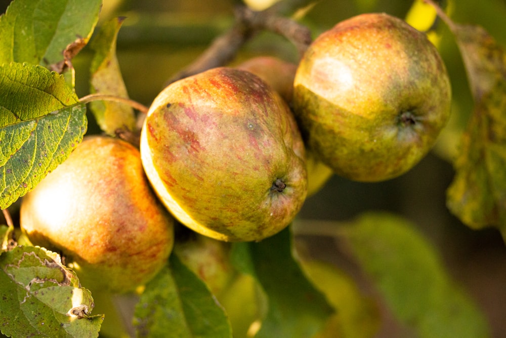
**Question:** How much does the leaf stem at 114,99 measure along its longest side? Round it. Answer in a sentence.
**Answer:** At its longest, the leaf stem at 114,99 measures roughly 3 centimeters.

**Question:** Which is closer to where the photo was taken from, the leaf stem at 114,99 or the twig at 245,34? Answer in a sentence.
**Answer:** Out of the leaf stem at 114,99 and the twig at 245,34, closest to the camera is the leaf stem.

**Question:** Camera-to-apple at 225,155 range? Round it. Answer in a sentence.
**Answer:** From where the picture was taken, the apple at 225,155 is about 28 centimeters away.

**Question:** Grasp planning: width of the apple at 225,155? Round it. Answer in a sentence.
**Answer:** The apple at 225,155 measures 7 centimeters across.

